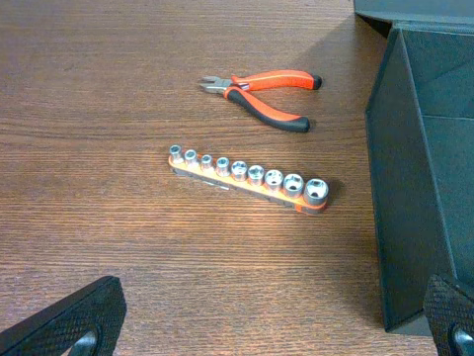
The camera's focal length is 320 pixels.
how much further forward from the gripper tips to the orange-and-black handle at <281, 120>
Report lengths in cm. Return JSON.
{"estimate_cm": 18.8}
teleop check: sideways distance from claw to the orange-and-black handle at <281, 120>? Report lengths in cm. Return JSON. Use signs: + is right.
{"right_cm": 0.4}
